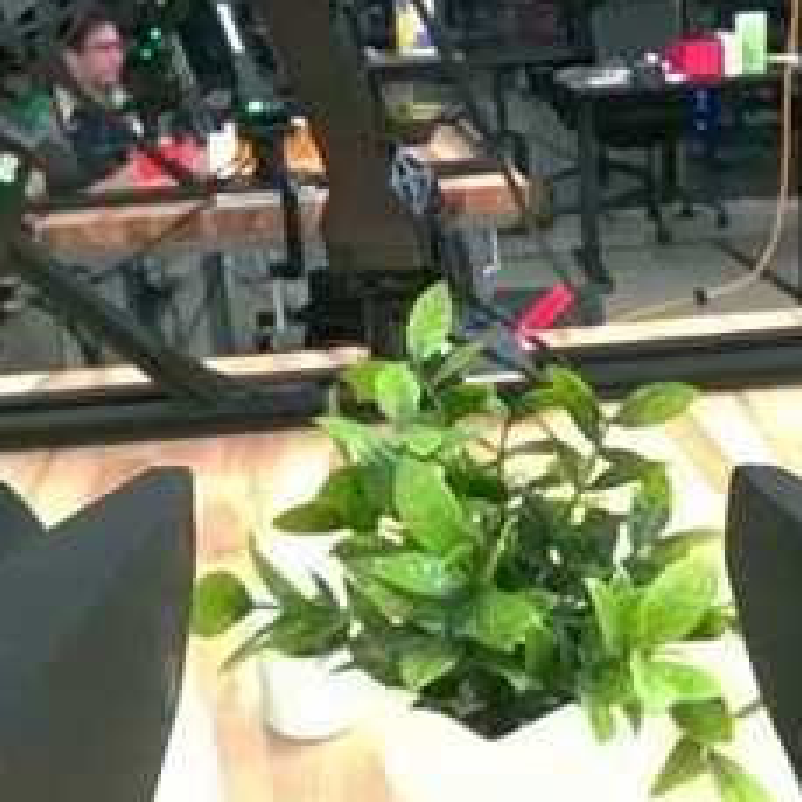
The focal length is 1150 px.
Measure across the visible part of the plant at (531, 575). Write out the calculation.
True span ≈ 10.8 cm
Opposite edges: (479, 735), (592, 392)
Span in pixels = sqrt((592 - 479)^2 + (735 - 392)^2) = 361 px
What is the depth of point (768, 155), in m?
4.38
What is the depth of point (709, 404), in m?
0.75
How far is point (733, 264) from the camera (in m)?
4.07
